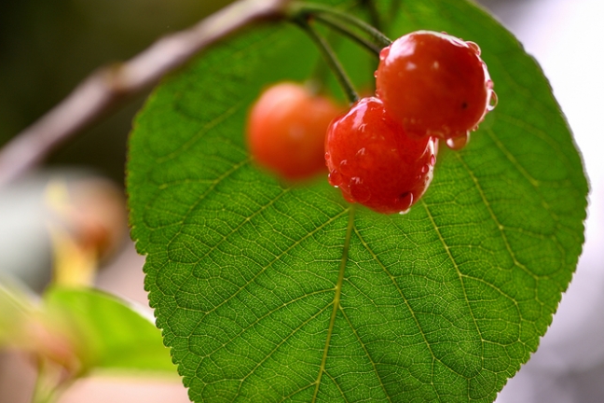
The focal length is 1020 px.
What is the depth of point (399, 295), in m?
0.101
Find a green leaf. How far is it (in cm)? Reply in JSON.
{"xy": [110, 331], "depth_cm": 14.0}
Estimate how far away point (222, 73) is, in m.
0.119
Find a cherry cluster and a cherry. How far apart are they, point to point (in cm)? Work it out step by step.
Cherry cluster: at (378, 122), depth ≈ 9.9 cm
Cherry: at (434, 85), depth ≈ 9.2 cm
Gap in the image plane ≈ 0.5 cm
Depth gap = 9.9 − 9.2 = 0.7 cm
Distance = √(gap in the image plane² + depth gap²) = √(0.5² + 0.7²) = 0.9 cm
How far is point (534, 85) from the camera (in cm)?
10.8
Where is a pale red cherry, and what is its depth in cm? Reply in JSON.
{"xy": [290, 130], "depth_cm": 11.3}
